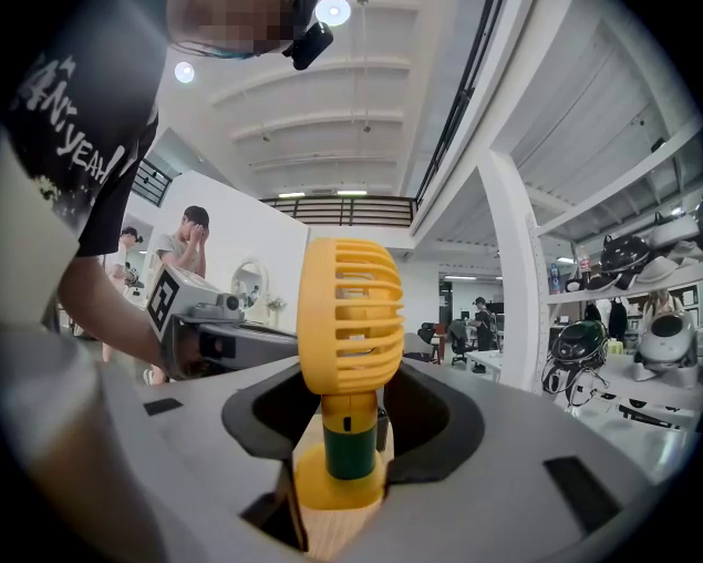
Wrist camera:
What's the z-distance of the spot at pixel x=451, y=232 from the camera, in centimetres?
That's 302.6 cm.

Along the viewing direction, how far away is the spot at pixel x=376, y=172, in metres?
About 5.700 m.

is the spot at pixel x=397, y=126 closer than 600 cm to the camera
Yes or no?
Yes.

